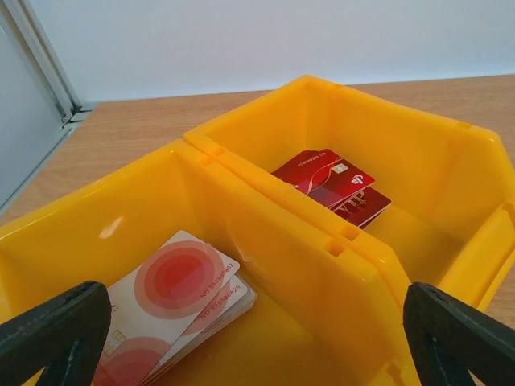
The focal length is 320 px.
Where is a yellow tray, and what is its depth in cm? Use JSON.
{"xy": [444, 235], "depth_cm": 21.3}
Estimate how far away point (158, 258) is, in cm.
19.8
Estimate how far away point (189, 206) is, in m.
0.21
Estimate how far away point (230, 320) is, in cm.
17.6
